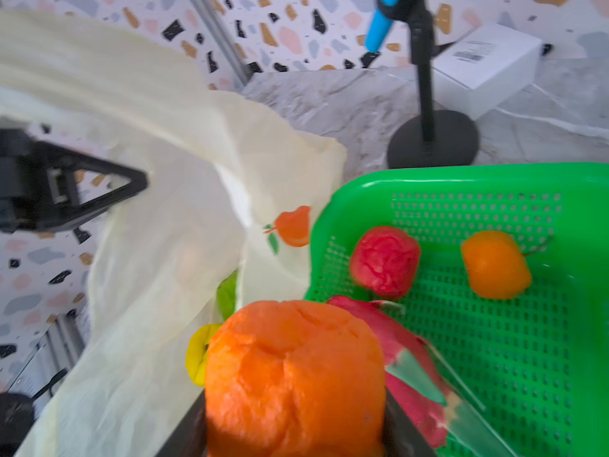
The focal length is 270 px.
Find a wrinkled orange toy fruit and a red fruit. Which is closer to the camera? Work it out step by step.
Wrinkled orange toy fruit: at (294, 369), depth: about 7.1 cm
Red fruit: at (386, 255), depth: about 26.9 cm
Depths: 7.1 < 26.9
Closer to the camera: wrinkled orange toy fruit
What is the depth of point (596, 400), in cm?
20.9
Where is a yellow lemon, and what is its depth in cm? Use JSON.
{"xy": [196, 359], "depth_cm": 31.9}
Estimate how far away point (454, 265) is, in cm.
29.8
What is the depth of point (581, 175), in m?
0.20
